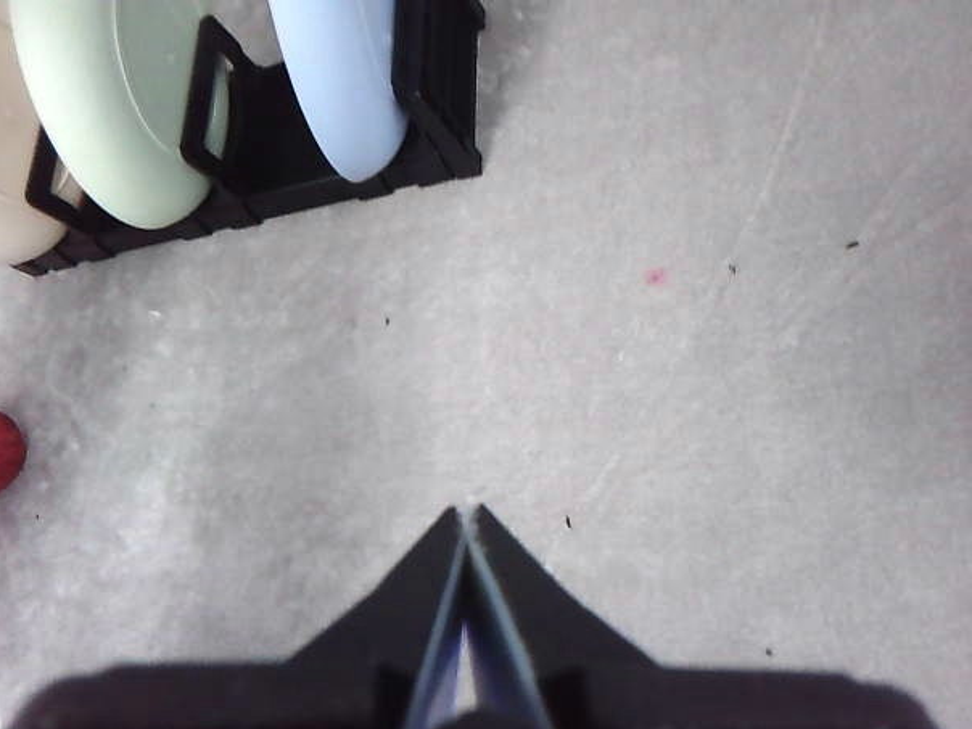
### Say how far the tool tip is from the rack at [425, 145]. Measure in centimeters. Number only.
32.3

### Say how far the tool tip is from the blue plate at [337, 81]. Measure in centimeters. Number only.
26.0

